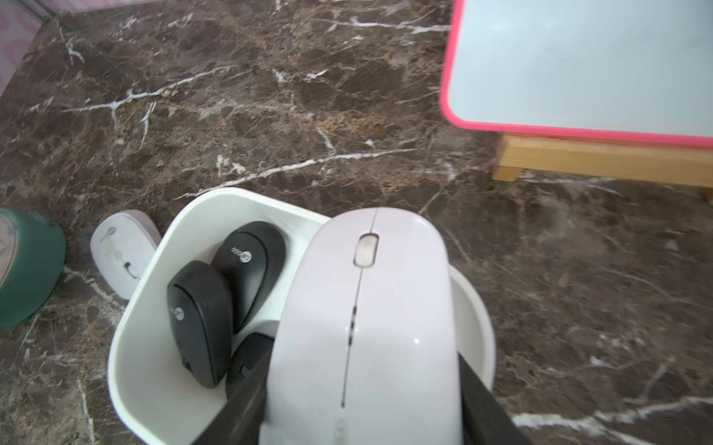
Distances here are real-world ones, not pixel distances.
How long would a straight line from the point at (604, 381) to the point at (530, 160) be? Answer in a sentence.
The distance from the point at (604, 381) to the point at (530, 160) is 6 inches.

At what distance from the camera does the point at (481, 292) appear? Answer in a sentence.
From the viewpoint of this photo, the point at (481, 292) is 8 inches away.

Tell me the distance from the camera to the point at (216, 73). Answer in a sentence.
The camera sees the point at (216, 73) at a depth of 14 inches.

